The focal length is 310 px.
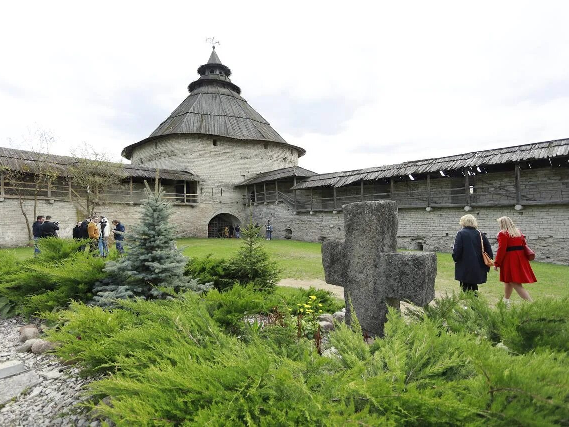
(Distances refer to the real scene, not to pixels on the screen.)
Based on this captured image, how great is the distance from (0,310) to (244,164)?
66.5ft

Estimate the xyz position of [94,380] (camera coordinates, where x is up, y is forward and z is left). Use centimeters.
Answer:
(-119, 219, 136)

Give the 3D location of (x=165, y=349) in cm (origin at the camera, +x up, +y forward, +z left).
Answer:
(-73, 166, 64)

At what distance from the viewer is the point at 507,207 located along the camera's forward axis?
39.1 ft

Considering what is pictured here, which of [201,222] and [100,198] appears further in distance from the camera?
[201,222]

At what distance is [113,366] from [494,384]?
2.22 m

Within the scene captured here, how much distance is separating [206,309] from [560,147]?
12909 mm

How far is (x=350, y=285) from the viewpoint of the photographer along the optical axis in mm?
2889

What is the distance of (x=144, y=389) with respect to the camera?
4.10ft

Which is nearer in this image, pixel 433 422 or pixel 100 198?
pixel 433 422

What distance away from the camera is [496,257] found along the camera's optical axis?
456 cm

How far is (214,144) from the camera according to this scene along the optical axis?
75.2 feet

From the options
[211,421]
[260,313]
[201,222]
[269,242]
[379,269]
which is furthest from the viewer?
[201,222]

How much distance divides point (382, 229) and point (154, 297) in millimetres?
2807

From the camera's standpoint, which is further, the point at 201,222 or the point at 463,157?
the point at 201,222

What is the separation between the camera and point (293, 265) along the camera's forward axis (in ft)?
30.6

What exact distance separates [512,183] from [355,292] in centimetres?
1318

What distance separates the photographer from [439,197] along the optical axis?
14345 millimetres

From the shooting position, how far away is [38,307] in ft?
11.9

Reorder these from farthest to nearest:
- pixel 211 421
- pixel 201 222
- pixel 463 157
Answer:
pixel 201 222 > pixel 463 157 > pixel 211 421

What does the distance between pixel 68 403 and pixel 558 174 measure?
1546 cm

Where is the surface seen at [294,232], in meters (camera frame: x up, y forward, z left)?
(-1.17, 19.04, -0.59)

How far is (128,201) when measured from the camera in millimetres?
18218
